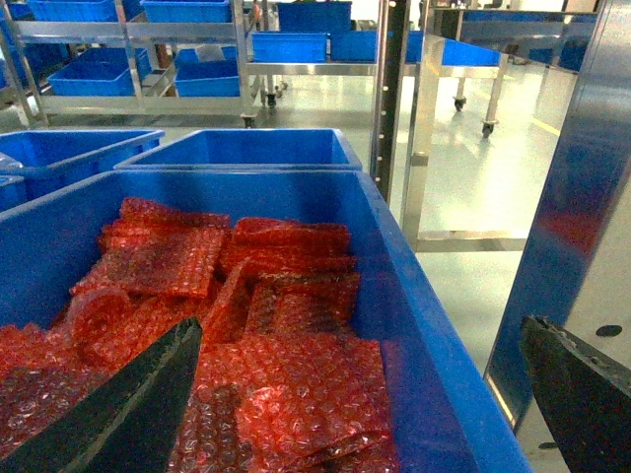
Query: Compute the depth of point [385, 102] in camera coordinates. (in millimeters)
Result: roughly 768 mm
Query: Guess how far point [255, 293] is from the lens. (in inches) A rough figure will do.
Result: roughly 16 in
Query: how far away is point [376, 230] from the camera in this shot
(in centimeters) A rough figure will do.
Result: roughly 33 cm
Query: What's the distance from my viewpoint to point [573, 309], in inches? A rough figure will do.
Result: roughly 8 in
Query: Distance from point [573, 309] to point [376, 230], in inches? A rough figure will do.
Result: roughly 7 in
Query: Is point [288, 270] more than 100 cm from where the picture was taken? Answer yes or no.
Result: no
